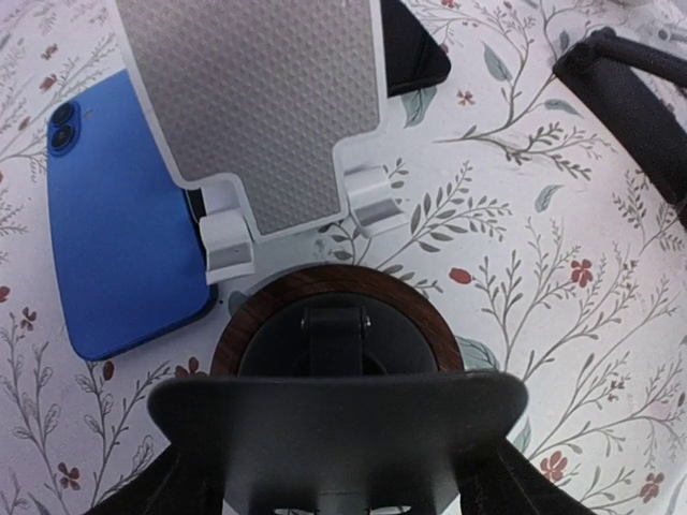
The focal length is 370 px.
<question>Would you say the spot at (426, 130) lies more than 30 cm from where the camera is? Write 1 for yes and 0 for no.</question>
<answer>0</answer>
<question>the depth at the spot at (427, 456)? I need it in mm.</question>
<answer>64</answer>
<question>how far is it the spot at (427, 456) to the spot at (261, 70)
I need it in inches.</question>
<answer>3.8</answer>
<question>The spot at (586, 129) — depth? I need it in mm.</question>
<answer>167</answer>
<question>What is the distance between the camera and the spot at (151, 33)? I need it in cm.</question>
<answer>6.7</answer>
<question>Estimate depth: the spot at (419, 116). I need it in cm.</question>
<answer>16.3</answer>
